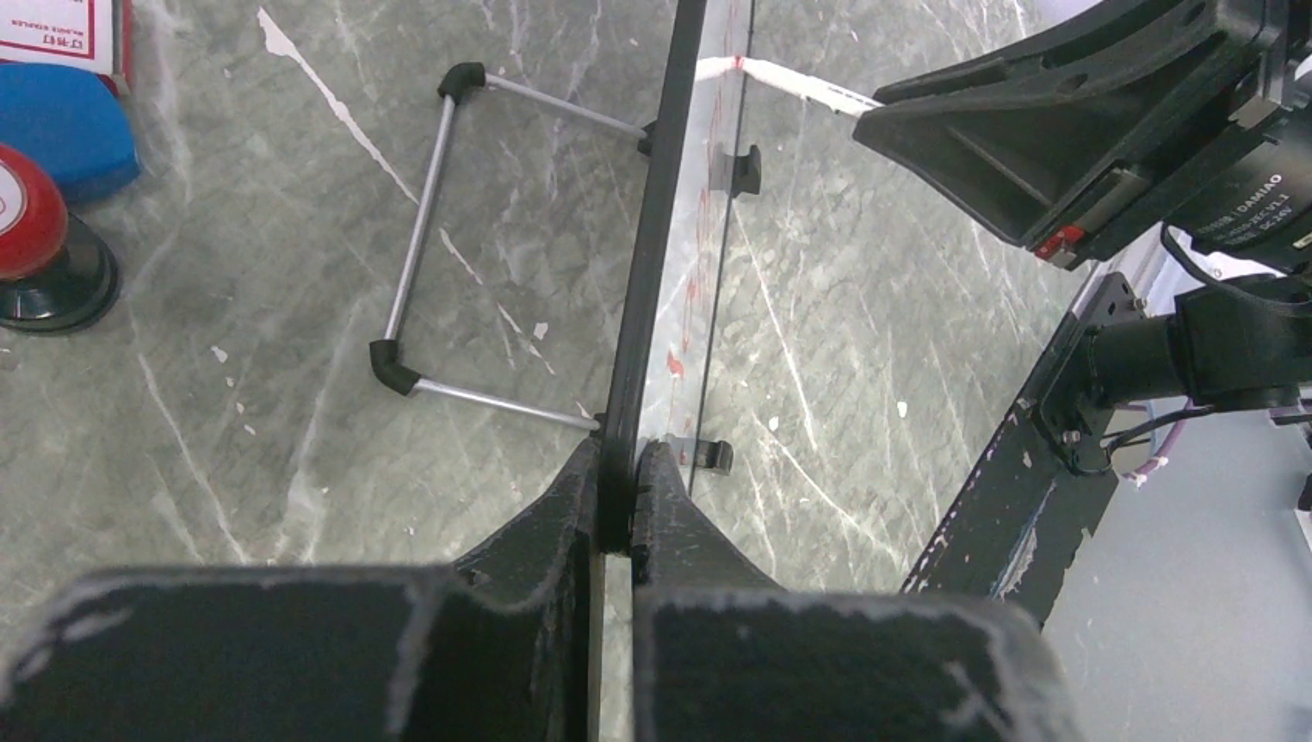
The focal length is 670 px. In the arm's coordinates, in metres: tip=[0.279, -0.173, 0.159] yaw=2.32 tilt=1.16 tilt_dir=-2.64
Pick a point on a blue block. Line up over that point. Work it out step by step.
Blue block: pixel (65, 127)
Going straight down, the gripper lands at: (462, 481)
Gap right in the image ≈ -0.144 m
Gap up in the image ≈ 0.111 m
Image right, in the arm's axes = (cos(yaw), sin(yaw)) = (cos(2.32), sin(2.32)) = (-0.681, 0.732)
Image up, in the arm's axes = (-sin(yaw), cos(yaw)) = (-0.732, -0.681)
Move = gap right × image right + gap up × image up = -0.144 × (-0.681, 0.732) + 0.111 × (-0.732, -0.681) = (0.017, -0.181) m
New position = tip + move = (0.279, -0.173) + (0.017, -0.181) = (0.296, -0.354) m
Distance to move = √(0.017² + (-0.181)²) = 0.182 m
Lined up before the move (within 0.02 m)? 0.182 ≥ 0.02, so no
